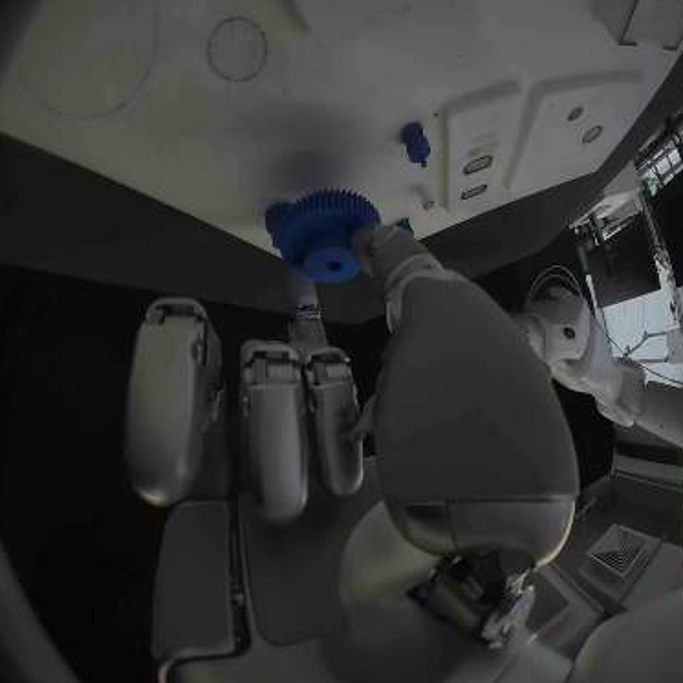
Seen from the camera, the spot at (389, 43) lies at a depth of 7.0 cm.
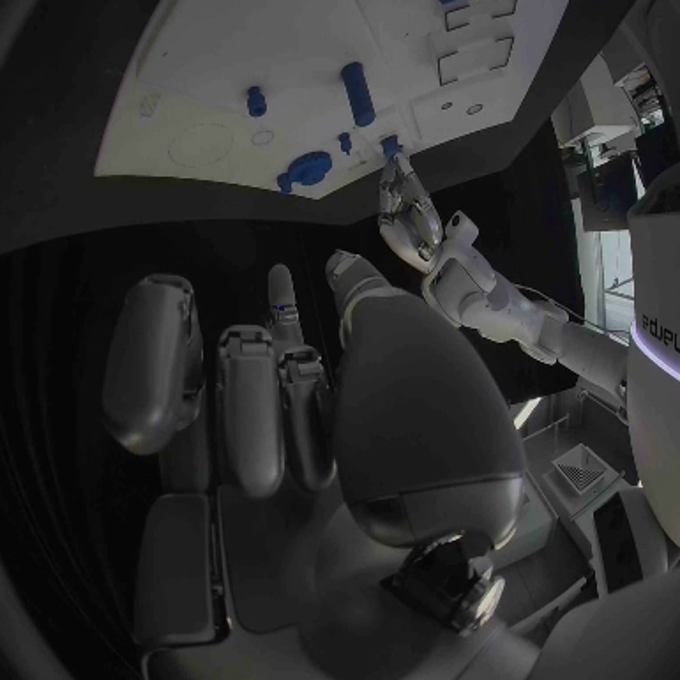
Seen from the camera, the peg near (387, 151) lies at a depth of 27.0 cm.
